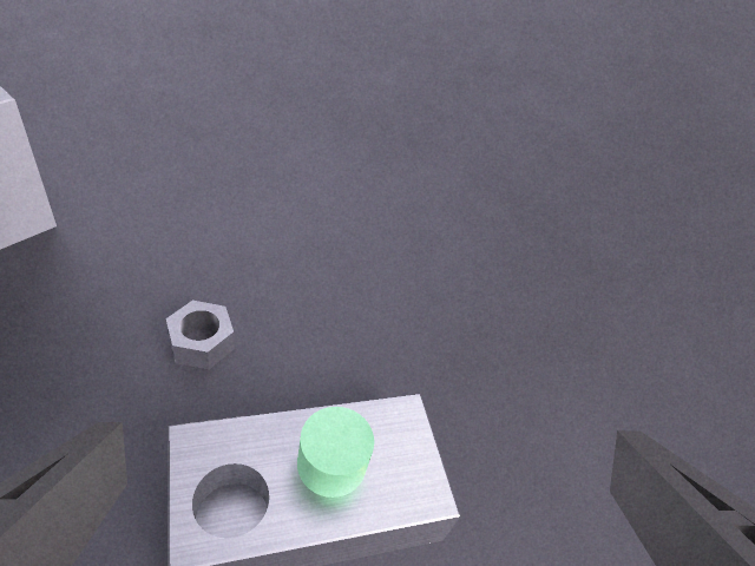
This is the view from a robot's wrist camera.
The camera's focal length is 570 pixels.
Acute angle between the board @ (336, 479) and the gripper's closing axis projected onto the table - 14°
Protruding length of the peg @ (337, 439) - 1.3 cm
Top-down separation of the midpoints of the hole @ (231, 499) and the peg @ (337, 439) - 2.7 cm
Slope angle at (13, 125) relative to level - 90°
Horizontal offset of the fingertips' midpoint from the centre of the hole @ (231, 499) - 2.9 cm
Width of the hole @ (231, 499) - 1.9 cm
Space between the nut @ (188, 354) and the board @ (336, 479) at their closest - 2.9 cm
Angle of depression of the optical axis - 46°
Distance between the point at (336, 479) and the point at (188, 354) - 7.1 cm
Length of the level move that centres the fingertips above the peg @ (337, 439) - 2.0 cm
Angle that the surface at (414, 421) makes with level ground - 0°
